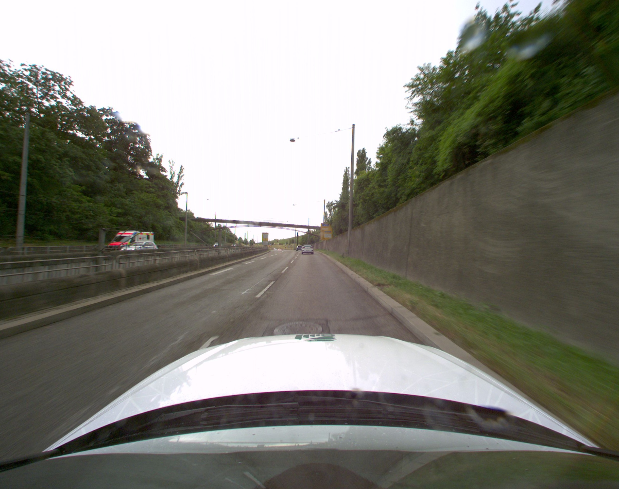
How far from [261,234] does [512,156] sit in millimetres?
58262

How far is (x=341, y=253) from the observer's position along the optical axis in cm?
2650

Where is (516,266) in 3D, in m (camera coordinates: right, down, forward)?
(3.32, 0.35, 3.93)

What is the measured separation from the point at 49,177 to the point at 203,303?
1095 inches

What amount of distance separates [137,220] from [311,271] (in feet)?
122

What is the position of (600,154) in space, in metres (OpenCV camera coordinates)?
(3.47, -1.06, 2.88)

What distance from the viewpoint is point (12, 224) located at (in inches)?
816

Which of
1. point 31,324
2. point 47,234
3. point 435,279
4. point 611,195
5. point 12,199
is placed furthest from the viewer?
point 47,234

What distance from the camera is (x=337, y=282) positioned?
9.53 m

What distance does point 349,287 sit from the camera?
8.51 m

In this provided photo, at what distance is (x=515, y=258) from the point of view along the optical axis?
12.9 feet

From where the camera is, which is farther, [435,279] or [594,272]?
[435,279]

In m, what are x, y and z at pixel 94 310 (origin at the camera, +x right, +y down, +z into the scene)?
(-5.02, 1.51, 5.82)

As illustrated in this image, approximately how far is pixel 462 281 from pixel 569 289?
2.20 metres

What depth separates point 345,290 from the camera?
25.4 ft

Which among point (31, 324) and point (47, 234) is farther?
point (47, 234)

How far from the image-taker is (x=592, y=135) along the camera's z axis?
2.98 meters

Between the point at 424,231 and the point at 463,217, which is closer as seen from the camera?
the point at 463,217

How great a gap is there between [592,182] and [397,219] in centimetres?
697

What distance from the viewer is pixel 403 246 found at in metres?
8.86

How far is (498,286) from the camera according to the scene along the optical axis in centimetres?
425

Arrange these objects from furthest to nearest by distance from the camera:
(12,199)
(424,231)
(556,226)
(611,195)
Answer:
(12,199) → (424,231) → (556,226) → (611,195)

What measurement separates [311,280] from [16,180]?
92.1 ft
